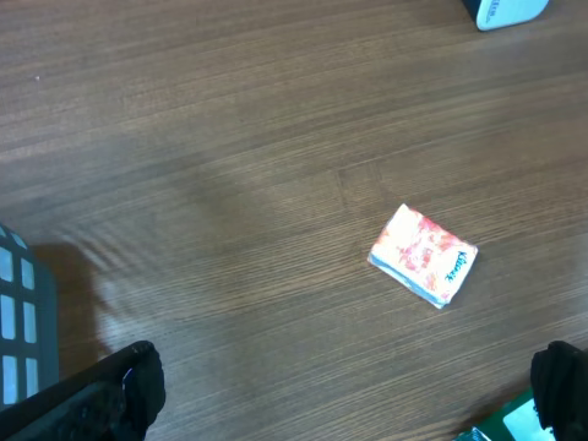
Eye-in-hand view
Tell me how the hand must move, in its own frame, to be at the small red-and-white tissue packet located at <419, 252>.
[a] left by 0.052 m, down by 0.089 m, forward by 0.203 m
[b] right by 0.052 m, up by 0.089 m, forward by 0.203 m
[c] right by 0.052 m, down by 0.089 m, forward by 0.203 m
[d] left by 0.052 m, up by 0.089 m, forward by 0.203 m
[c] right by 0.052 m, down by 0.089 m, forward by 0.203 m
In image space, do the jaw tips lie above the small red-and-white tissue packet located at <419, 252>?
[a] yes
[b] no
[b] no
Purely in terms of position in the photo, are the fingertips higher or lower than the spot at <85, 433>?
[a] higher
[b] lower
[a] higher
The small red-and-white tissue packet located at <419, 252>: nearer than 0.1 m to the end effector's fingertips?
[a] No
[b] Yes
[a] No
